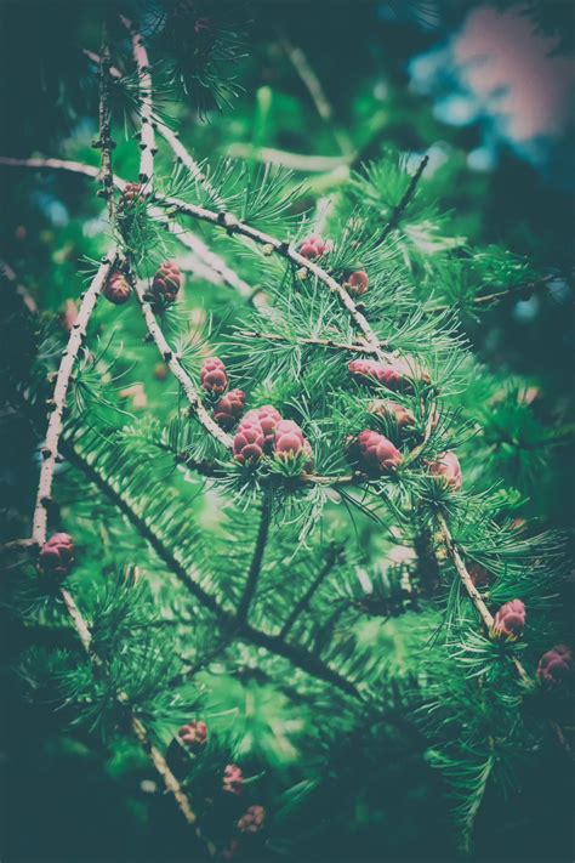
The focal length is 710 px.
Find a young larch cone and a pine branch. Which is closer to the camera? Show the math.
Young larch cone: at (381, 373), depth ≈ 29.0 cm
Pine branch: at (200, 594), depth ≈ 38.2 cm
Depths: 29.0 < 38.2
Closer: young larch cone
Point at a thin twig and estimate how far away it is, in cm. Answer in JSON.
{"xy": [61, 396], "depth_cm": 29.1}
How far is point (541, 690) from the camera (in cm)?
27.1
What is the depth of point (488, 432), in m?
0.400
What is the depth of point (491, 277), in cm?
39.4
